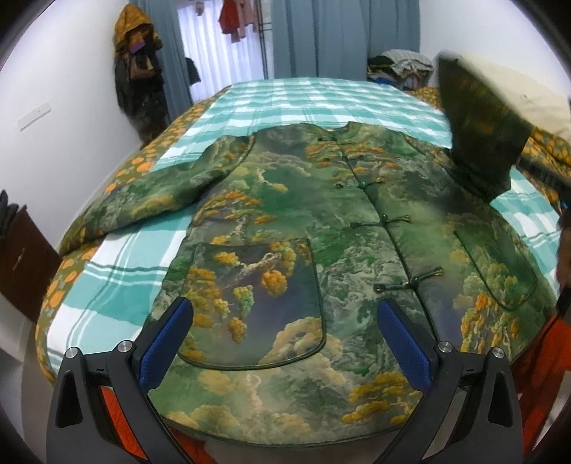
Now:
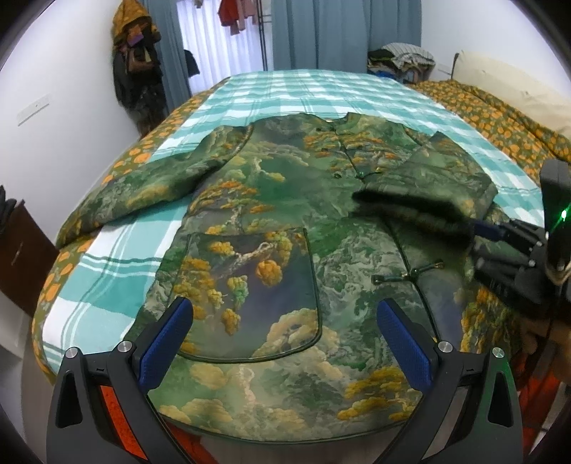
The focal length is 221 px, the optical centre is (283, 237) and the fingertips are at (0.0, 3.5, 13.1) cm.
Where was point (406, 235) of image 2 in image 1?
[407, 244]
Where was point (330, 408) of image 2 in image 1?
[335, 412]
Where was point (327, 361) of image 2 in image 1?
[331, 367]
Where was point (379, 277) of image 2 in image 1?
[381, 286]
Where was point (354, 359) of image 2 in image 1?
[358, 365]
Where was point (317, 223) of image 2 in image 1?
[320, 234]
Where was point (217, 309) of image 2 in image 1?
[224, 318]
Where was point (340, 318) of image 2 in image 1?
[344, 325]
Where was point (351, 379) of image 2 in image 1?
[355, 384]
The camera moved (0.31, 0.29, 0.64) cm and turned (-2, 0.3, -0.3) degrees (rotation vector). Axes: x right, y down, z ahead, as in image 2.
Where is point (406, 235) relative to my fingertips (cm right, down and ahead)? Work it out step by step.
Same point in image 1: (407, 244)
Lens distortion: too large to triangulate
Depth ≈ 22.4 cm
Right of the camera ≈ 14.0 cm
Down from the camera ≈ -0.2 cm
From the fingertips = (right, down, depth) − fingertips = (14.0, -0.2, 22.4) − (0.0, 3.5, 13.1) = (14.0, -3.7, 9.3) cm
Would the fingertips close on that exact spot? no
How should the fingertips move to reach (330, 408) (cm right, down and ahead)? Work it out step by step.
Same point in image 1: (335, 412)
Lens distortion: too large to triangulate
Depth ≈ 11.9 cm
Right of the camera ≈ 3.3 cm
Down from the camera ≈ 12.0 cm
From the fingertips = (right, down, depth) − fingertips = (3.3, 12.0, 11.9) − (0.0, 3.5, 13.1) = (3.3, 8.5, -1.2) cm
Would the fingertips close on that exact spot? no
